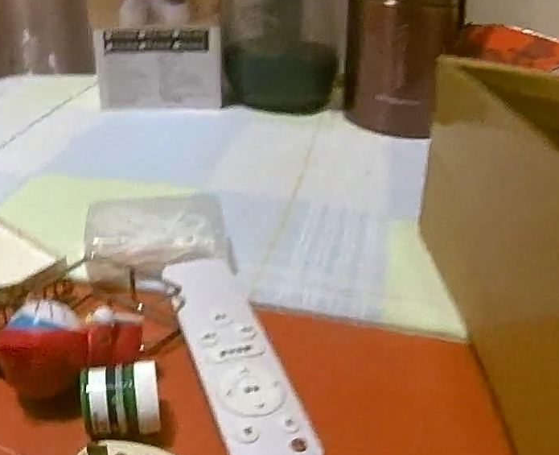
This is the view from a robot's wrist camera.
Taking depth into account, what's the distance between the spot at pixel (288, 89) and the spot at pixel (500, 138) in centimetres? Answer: Estimated: 37.5 cm.
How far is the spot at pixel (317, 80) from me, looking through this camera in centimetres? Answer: It's 63.8 cm away.
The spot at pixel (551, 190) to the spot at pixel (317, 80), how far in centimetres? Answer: Looks like 43.4 cm.
